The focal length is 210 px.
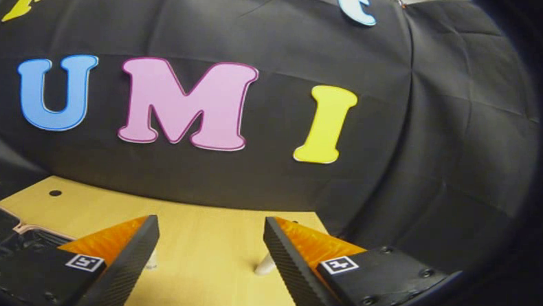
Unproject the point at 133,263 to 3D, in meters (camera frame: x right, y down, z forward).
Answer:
(-0.066, 0.068, 0.075)

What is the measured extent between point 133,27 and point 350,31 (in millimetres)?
722

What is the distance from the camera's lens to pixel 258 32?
50.7 cm

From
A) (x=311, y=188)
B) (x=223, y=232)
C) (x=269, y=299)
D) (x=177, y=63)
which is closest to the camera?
(x=269, y=299)

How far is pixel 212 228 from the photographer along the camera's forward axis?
61.0 cm

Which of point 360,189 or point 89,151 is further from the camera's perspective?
point 360,189

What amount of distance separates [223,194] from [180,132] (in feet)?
0.922

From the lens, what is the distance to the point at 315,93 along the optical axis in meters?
0.616

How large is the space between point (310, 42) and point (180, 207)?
2.526 ft

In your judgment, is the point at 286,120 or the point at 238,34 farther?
the point at 286,120

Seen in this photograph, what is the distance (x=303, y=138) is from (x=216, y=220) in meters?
0.420

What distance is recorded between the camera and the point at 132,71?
1.463ft

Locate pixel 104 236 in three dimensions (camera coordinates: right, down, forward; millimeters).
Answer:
(-93, 59, 83)

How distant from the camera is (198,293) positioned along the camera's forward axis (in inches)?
13.61

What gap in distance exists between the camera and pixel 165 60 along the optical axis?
0.466m

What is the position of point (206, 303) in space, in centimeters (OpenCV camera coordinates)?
(-10.5, 38.5, 32.3)

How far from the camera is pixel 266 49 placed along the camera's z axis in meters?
0.531

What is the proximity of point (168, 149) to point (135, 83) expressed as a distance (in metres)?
0.252

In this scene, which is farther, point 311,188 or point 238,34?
point 311,188

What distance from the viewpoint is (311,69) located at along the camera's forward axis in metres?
0.586

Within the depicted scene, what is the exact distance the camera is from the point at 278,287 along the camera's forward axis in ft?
1.405

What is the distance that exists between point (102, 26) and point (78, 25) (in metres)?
0.108

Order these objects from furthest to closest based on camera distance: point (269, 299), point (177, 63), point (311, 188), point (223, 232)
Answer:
point (311, 188), point (223, 232), point (177, 63), point (269, 299)
